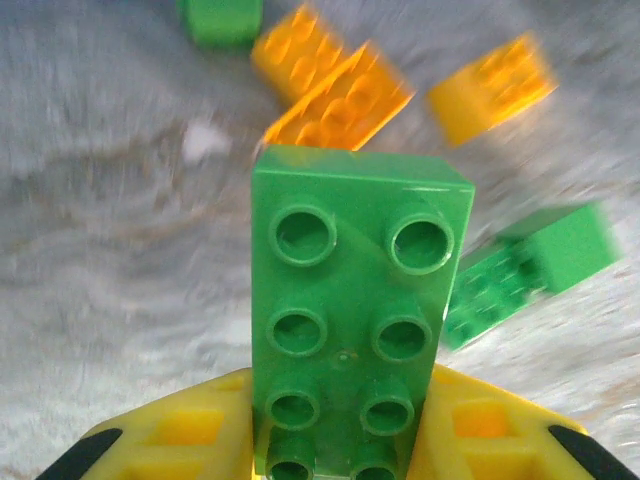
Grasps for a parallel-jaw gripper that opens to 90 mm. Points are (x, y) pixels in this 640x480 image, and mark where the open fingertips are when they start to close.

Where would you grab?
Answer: [[459, 48], [507, 141]]

